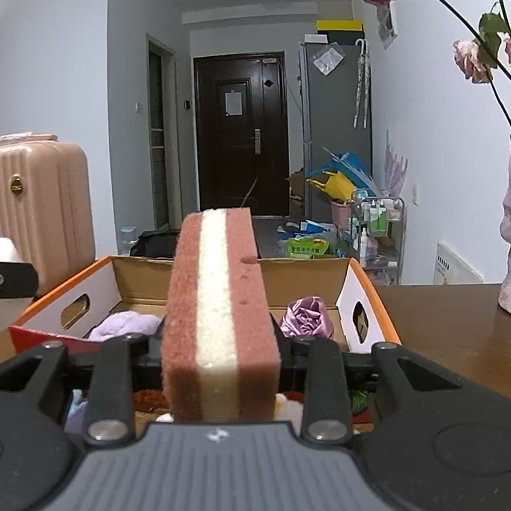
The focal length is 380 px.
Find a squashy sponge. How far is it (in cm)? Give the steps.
Location: (219, 311)
Opposite edges: (166, 318), (270, 314)
Span in the image = √((270 - 166)² + (318 - 314)²) = 104 px
Actual span ≈ 2.9 cm
Distance from the camera = focal length × actual span / span in the image = 380 × 2.9 / 104 = 10.6 cm
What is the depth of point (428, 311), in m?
0.44
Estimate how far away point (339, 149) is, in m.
2.85
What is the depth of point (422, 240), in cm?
155.3
